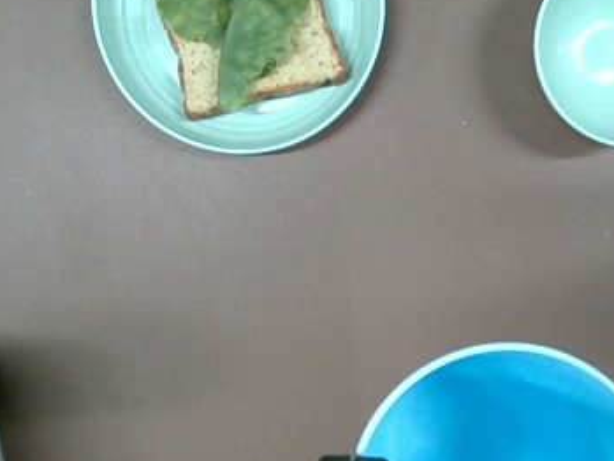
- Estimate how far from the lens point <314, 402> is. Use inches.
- 20.6 in
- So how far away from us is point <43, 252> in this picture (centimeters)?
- 53.3 cm
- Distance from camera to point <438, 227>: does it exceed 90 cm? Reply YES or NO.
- NO
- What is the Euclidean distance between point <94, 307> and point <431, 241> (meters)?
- 0.258 m
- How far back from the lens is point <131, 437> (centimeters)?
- 54.0 cm
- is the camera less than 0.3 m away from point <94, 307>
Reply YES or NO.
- NO
